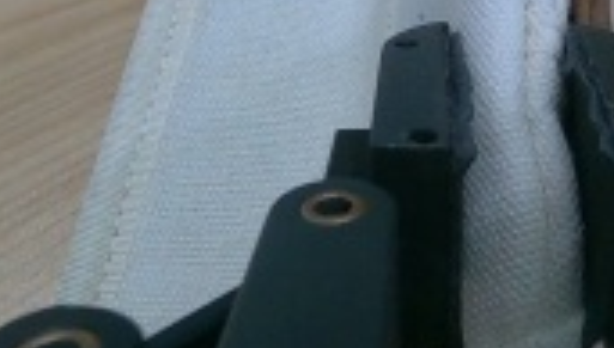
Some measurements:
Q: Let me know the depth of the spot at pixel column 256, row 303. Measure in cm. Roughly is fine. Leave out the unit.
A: 7
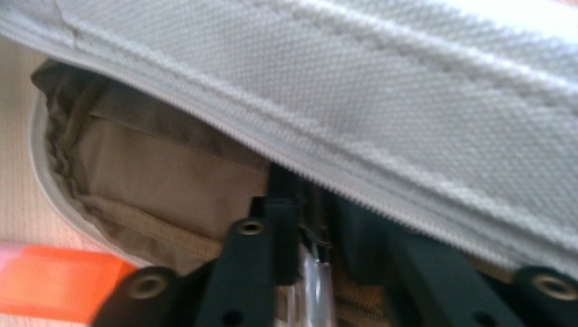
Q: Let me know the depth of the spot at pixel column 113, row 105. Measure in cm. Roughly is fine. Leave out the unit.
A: 13
